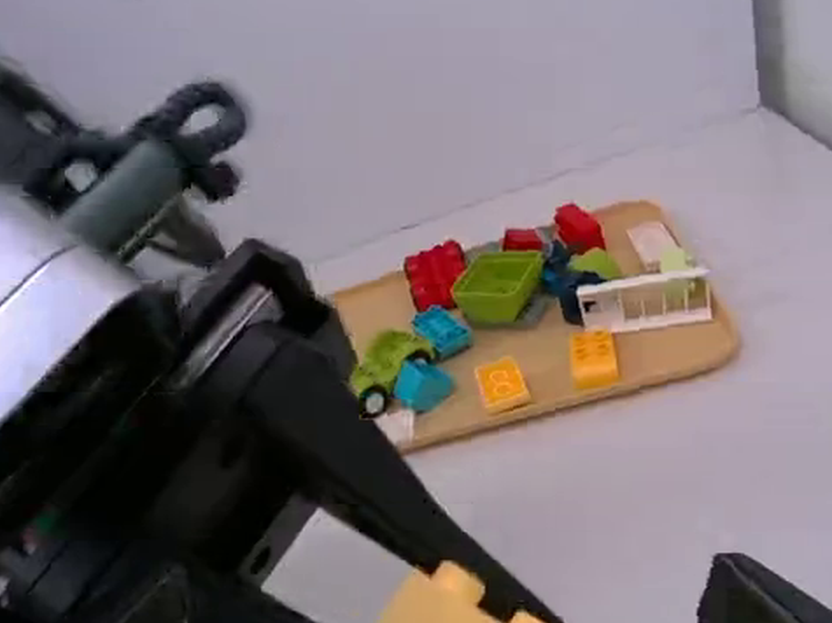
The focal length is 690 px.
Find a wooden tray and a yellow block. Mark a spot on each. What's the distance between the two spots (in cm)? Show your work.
Wooden tray: at (655, 357), depth ≈ 50.7 cm
Yellow block: at (592, 352), depth ≈ 50.5 cm
Offset across the image ≈ 4.7 cm
Depth offset = 50.7 - 50.5 = 0.2 cm
Total distance = sqrt(offset across the image^2 + depth offset^2) = sqrt(4.7^2 + 0.2^2) = 4.7 cm
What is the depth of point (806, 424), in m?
0.419
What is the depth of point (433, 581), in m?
0.123
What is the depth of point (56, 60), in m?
0.713
